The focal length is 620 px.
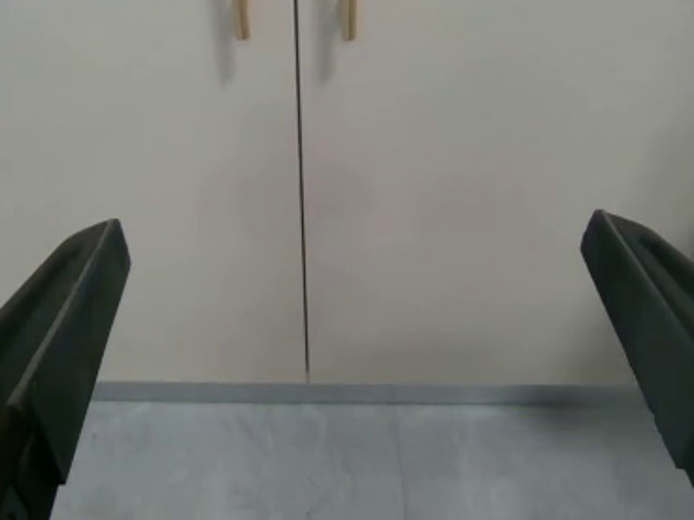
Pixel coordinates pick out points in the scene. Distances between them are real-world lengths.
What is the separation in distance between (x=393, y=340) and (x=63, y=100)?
1.306 ft

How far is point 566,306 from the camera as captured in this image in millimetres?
637

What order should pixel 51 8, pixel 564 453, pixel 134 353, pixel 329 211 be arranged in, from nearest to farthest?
pixel 51 8
pixel 329 211
pixel 134 353
pixel 564 453

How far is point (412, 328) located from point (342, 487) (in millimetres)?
224

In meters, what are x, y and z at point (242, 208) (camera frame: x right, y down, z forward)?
(-0.095, -0.046, 0.540)

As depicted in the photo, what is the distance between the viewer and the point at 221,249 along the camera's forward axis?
57.0 cm

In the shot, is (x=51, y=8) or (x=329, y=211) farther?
(x=329, y=211)

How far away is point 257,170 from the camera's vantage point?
0.516 metres

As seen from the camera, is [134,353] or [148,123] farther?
[134,353]

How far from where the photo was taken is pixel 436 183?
1.748ft

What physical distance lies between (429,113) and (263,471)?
1.562ft

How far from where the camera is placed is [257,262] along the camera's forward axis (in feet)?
1.911

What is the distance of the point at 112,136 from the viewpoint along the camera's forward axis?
1.603ft

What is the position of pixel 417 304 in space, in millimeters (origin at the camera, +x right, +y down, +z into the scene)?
(70, 45, 626)

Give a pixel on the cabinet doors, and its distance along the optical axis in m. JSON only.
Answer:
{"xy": [298, 142], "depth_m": 0.504}

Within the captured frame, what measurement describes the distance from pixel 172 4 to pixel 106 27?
0.053 meters

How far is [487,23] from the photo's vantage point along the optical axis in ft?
1.459

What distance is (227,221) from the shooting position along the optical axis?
21.64 inches
